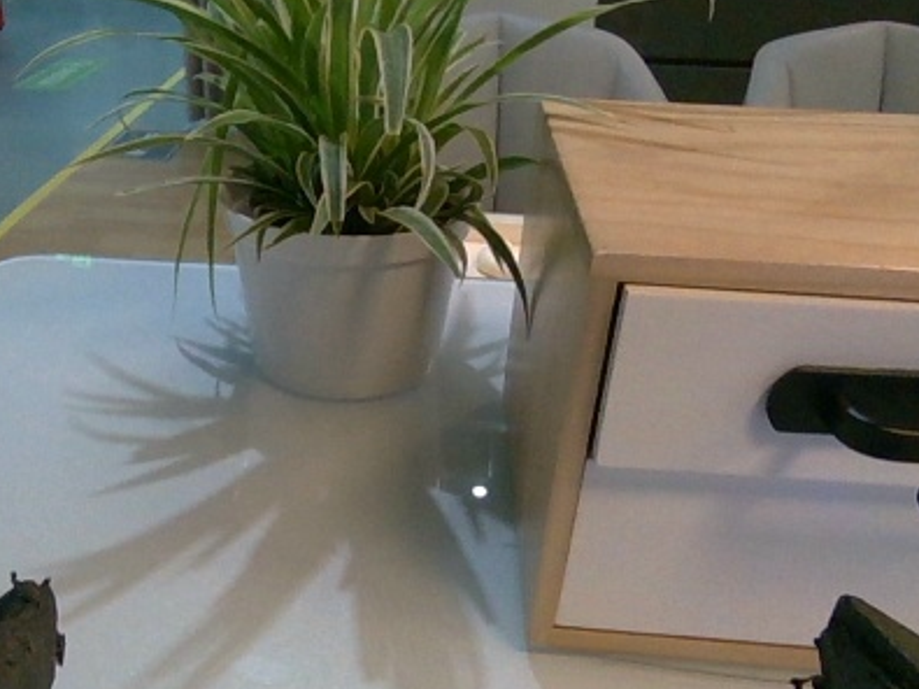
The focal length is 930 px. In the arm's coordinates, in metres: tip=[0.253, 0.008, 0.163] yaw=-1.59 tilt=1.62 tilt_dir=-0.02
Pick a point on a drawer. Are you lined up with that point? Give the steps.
Drawer: pixel (696, 378)
Where the gripper would land if lowered vertically: below the picture
Offset right in the picture ~ 0.126 m
Offset up in the picture ~ 0.240 m
Picture right, in the arm's axes = (cos(yaw), sin(yaw)) = (cos(-1.59), sin(-1.59)) = (-0.019, -1.000)
Picture up, in the arm's axes = (-sin(yaw), cos(yaw)) = (1.000, -0.019)
Move = offset right * picture right + offset up * picture up = 0.126 * (-0.019, -1.000) + 0.240 * (1.000, -0.019) = (0.238, -0.131) m
Target = tip + move = (0.253, 0.008) + (0.238, -0.131) = (0.491, -0.123) m
Length of the move = sqrt(0.238**2 + (-0.131)**2) = 0.272 m
Lined up (within 0.02 m)? 0.272 >= 0.02, so no
